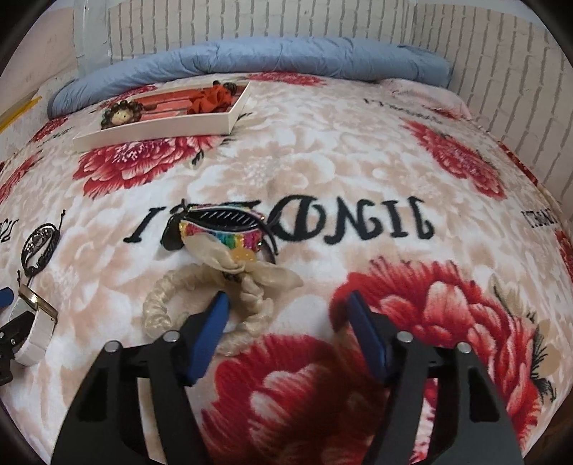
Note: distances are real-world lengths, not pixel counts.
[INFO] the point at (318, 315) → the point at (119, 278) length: 6 in.
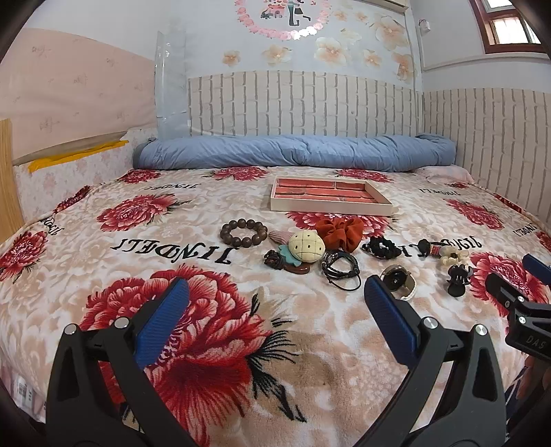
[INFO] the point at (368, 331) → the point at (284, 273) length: 6 in.
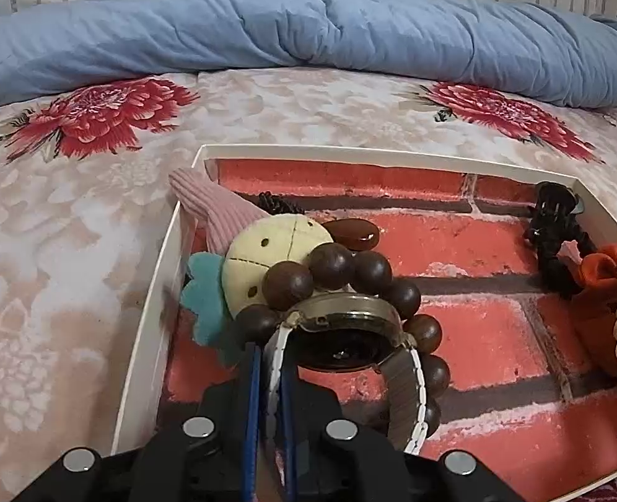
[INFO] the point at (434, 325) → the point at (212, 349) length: 4 in.
